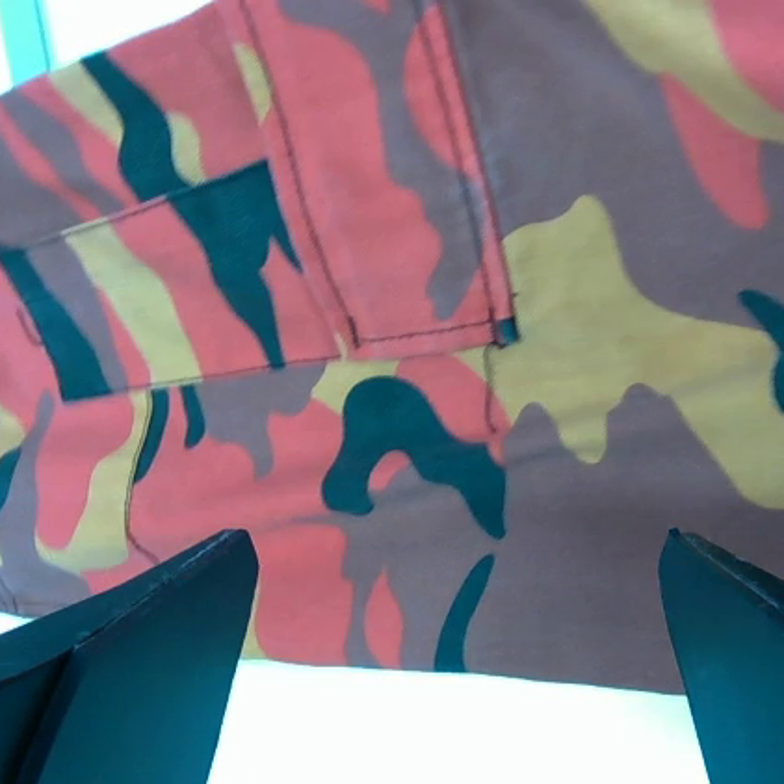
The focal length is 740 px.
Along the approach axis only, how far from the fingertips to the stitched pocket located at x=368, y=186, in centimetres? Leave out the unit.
11.7
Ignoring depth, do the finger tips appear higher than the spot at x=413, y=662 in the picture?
yes
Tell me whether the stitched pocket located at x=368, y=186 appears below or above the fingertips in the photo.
above
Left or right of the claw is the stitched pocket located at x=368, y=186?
left
